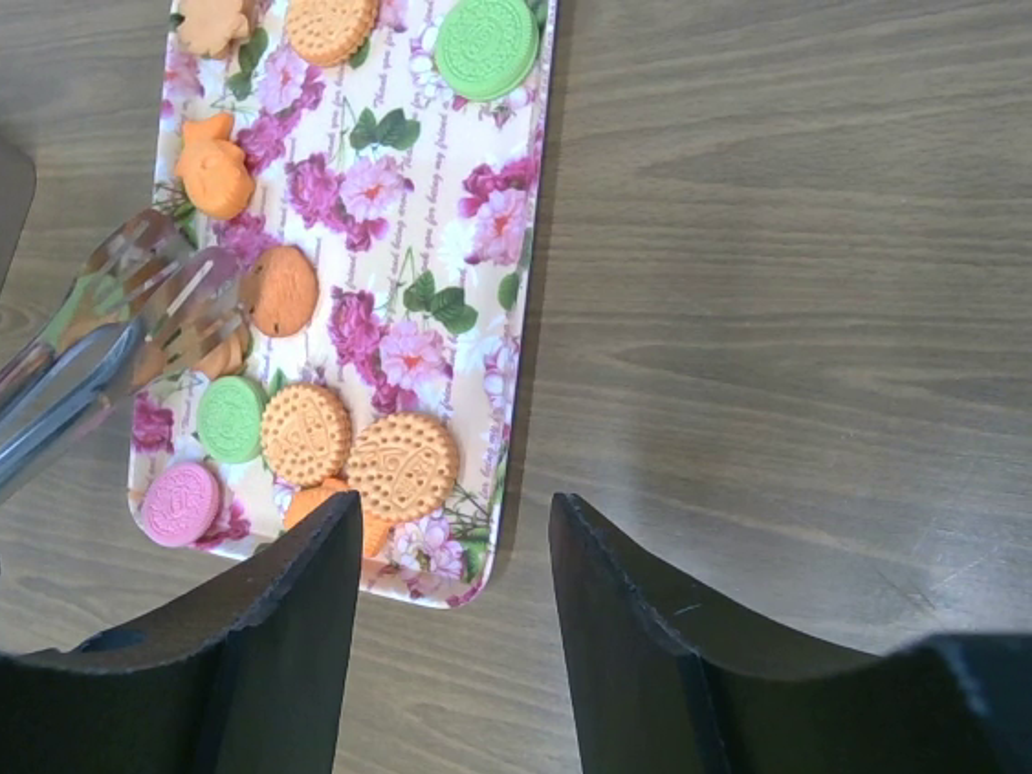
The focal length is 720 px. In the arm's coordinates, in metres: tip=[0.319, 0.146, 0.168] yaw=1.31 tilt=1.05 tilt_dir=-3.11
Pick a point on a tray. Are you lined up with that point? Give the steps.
Tray: at (402, 184)
Going straight down, the gripper lands at: (618, 519)
Offset right in the picture ≈ -0.089 m
Offset up in the picture ≈ 0.149 m
Picture right, in the arm's axes = (cos(yaw), sin(yaw)) = (cos(1.31), sin(1.31)) = (0.258, 0.966)
Picture up, in the arm's axes = (-sin(yaw), cos(yaw)) = (-0.966, 0.258)
Move = offset right × picture right + offset up × picture up = -0.089 × (0.258, 0.966) + 0.149 × (-0.966, 0.258) = (-0.167, -0.048) m
Goal = tip + move = (0.319, 0.146) + (-0.167, -0.048) = (0.152, 0.098) m
Distance to move = √((-0.167)² + (-0.048)²) = 0.174 m
Lined up (within 0.02 m)? 0.174 ≥ 0.02, so no
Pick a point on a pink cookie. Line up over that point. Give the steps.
Pink cookie: at (182, 499)
Going straight down, the gripper lands at: (618, 519)
Offset right in the picture ≈ -0.218 m
Offset up in the picture ≈ 0.009 m
Picture right, in the arm's axes = (cos(yaw), sin(yaw)) = (cos(1.31), sin(1.31)) = (0.258, 0.966)
Picture up, in the arm's axes = (-sin(yaw), cos(yaw)) = (-0.966, 0.258)
Move = offset right × picture right + offset up × picture up = -0.218 × (0.258, 0.966) + 0.009 × (-0.966, 0.258) = (-0.065, -0.208) m
Goal = tip + move = (0.319, 0.146) + (-0.065, -0.208) = (0.254, -0.062) m
Distance to move = √((-0.065)² + (-0.208)²) = 0.218 m
Lined up before the move (within 0.02 m)? 0.218 ≥ 0.02, so no
